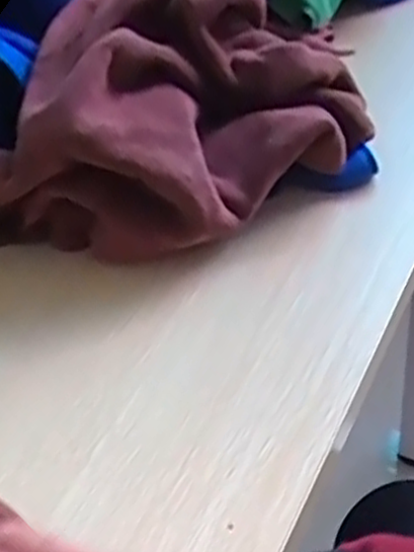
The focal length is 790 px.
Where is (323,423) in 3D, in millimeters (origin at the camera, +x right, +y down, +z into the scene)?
(62, 78, 408)

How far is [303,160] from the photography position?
54.9 cm

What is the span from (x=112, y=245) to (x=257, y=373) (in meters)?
0.136

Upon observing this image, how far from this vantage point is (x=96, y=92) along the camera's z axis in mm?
505

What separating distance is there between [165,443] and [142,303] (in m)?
0.112

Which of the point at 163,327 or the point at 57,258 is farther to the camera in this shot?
the point at 57,258

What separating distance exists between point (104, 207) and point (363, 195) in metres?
0.177

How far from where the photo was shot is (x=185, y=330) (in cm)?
46.8

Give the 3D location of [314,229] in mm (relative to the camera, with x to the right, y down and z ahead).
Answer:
(72, -30, 534)

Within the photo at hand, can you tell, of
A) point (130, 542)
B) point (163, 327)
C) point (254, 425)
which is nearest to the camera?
point (130, 542)

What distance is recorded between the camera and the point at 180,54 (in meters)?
0.543

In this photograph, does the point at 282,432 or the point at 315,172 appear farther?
the point at 315,172

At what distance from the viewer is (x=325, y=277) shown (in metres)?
0.501

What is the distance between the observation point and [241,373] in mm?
439

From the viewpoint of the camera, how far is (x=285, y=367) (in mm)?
440

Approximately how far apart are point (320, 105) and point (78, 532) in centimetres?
32.7

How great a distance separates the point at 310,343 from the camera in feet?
1.493

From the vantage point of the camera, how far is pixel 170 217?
0.499 meters

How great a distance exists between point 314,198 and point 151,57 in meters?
0.136

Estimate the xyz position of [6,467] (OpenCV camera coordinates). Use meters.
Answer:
(-0.106, 0.102, 0.421)

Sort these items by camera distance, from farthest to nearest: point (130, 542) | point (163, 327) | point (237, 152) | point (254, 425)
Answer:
point (237, 152)
point (163, 327)
point (254, 425)
point (130, 542)

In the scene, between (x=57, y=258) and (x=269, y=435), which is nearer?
(x=269, y=435)

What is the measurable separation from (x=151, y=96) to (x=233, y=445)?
23.1 centimetres
